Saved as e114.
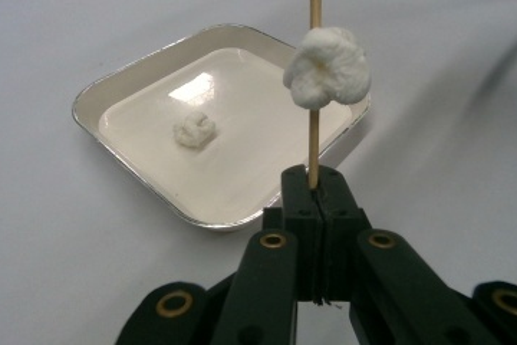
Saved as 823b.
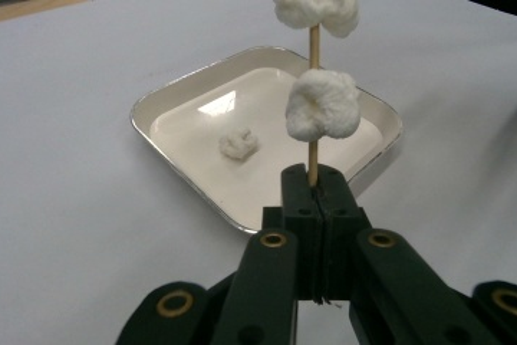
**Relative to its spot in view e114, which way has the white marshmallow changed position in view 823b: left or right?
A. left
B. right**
A

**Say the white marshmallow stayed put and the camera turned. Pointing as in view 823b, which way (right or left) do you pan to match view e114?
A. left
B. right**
A

